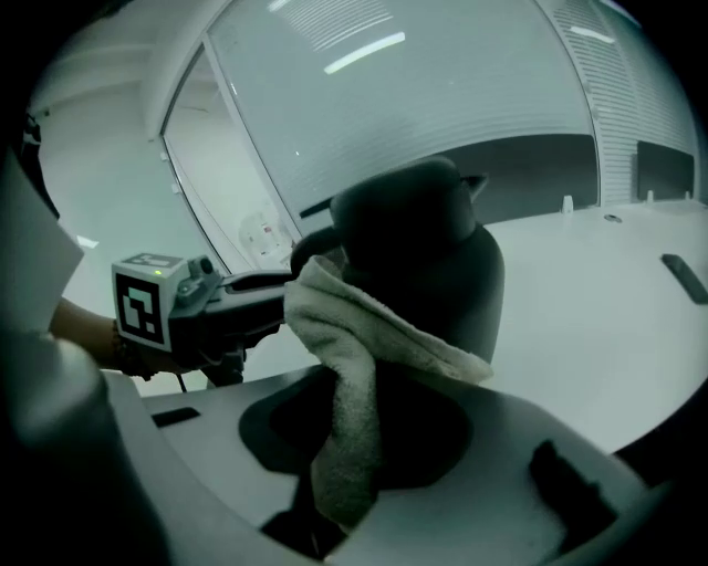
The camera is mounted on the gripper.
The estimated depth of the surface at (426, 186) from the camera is 6.8 cm.
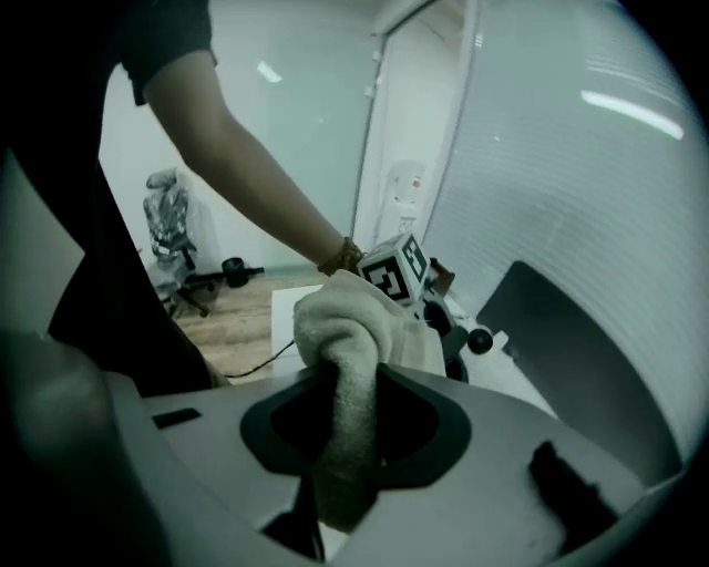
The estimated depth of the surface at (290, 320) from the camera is 42.0 cm.
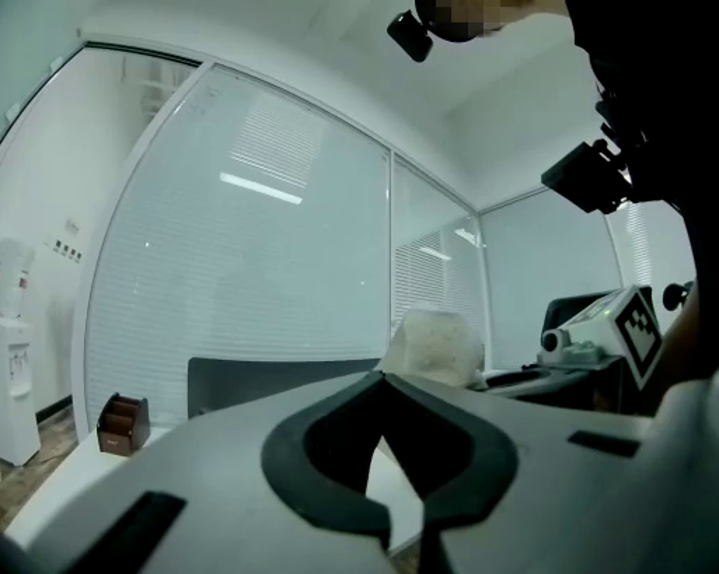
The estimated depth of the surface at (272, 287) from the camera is 79.5 cm.
